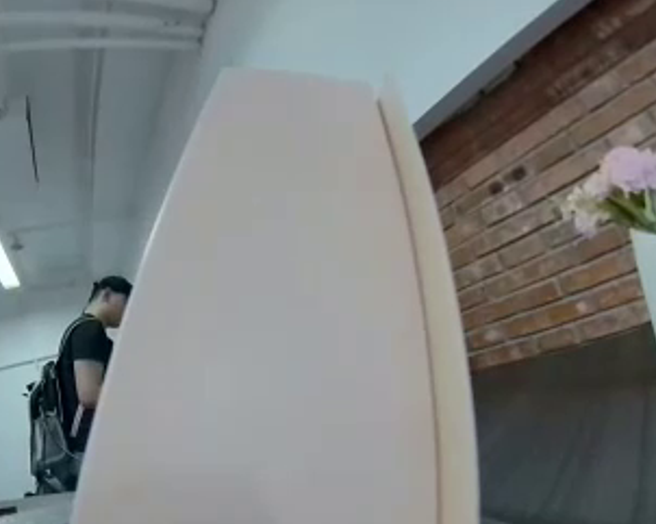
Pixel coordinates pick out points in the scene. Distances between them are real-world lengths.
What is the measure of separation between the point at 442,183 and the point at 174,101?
1844 mm

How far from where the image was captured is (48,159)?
2.132m

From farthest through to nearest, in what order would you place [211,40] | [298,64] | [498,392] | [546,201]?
[211,40] > [298,64] > [546,201] > [498,392]

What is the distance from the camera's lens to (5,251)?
221.8cm

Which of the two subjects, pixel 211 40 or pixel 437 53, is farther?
pixel 211 40

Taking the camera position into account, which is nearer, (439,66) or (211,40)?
(439,66)

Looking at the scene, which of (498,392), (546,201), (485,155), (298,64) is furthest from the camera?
(298,64)

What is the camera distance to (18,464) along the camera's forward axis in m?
2.250

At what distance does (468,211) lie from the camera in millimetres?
933

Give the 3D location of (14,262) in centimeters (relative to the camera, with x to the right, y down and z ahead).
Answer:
(-318.1, -16.3, 246.8)

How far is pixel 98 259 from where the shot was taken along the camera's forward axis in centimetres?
370.2

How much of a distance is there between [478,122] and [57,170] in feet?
10.044

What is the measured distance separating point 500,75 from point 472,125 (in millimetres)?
150

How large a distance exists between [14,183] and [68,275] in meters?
2.450

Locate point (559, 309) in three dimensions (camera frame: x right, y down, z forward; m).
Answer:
(0.579, 0.094, 0.765)

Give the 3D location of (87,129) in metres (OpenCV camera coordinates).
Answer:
(-1.807, -1.146, 2.143)

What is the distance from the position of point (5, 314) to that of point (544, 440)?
5.061 m

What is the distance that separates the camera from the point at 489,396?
646 millimetres

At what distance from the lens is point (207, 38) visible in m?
1.599

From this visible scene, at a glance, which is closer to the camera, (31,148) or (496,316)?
(496,316)

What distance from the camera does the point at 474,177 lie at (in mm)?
910

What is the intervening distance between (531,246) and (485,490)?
26.21 inches

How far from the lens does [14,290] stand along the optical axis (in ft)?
10.191
